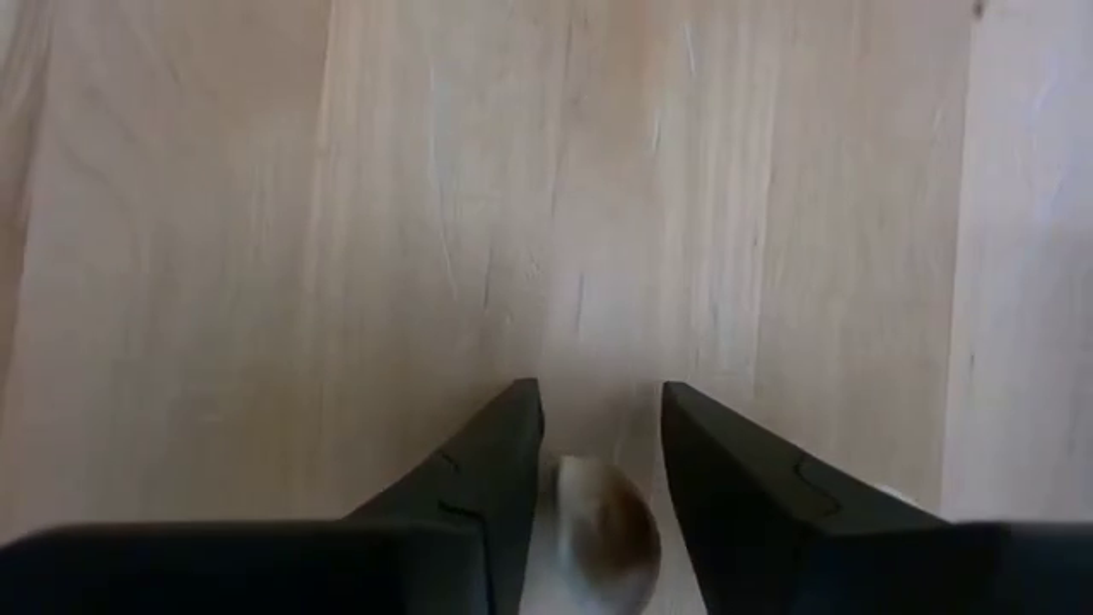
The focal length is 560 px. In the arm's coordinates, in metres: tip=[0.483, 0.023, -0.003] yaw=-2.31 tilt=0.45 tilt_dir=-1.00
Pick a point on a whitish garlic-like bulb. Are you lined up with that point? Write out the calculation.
Whitish garlic-like bulb: at (605, 523)
Going straight down, the gripper lands at: (602, 404)
Offset right in the picture ≈ -0.003 m
Offset up in the picture ≈ -0.019 m
Picture right, in the arm's axes = (cos(yaw), sin(yaw)) = (cos(-2.31), sin(-2.31)) = (-0.674, -0.739)
Picture up, in the arm's axes = (-sin(yaw), cos(yaw)) = (0.739, -0.674)
Move = offset right × picture right + offset up × picture up = -0.003 × (-0.674, -0.739) + (-0.019) × (0.739, -0.674) = (-0.012, 0.015) m
Target = tip + move = (0.483, 0.023) + (-0.012, 0.015) = (0.471, 0.038) m
Distance to move = √((-0.012)² + 0.015²) = 0.019 m
Lined up (within 0.02 m)? 0.019 < 0.02, so yes
